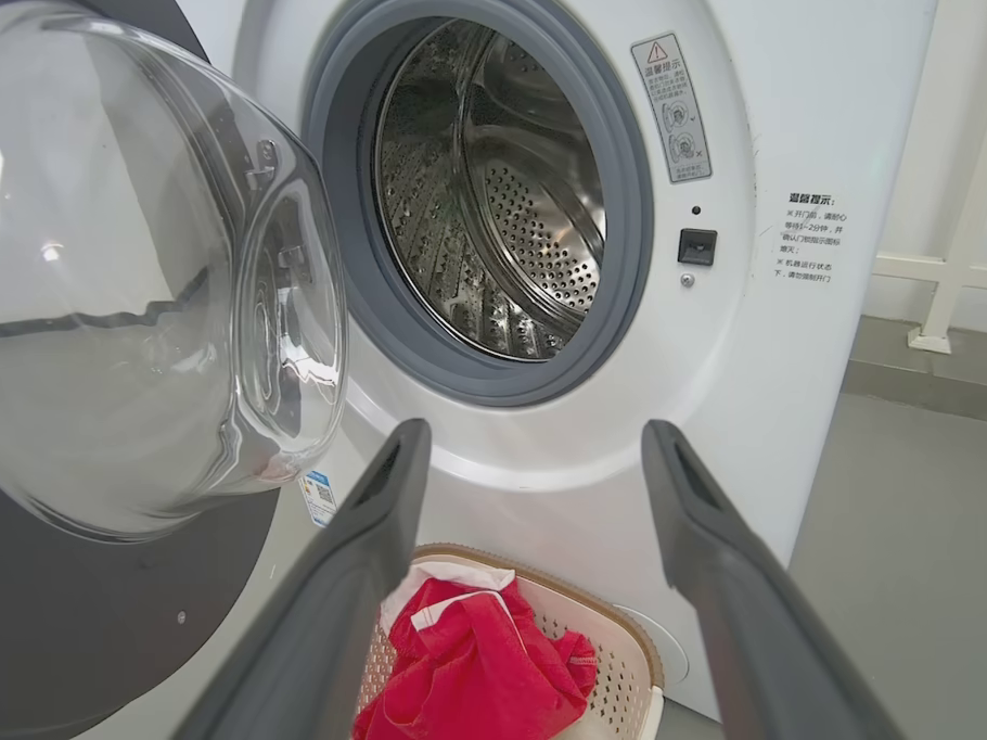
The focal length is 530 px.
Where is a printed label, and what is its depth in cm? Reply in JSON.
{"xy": [656, 52], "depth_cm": 30.0}
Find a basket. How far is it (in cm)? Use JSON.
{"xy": [623, 714], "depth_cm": 47.6}
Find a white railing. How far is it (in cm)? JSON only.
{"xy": [950, 269], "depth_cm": 97.4}
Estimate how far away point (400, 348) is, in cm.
52.9
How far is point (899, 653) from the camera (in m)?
0.58
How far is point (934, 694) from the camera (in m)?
0.53
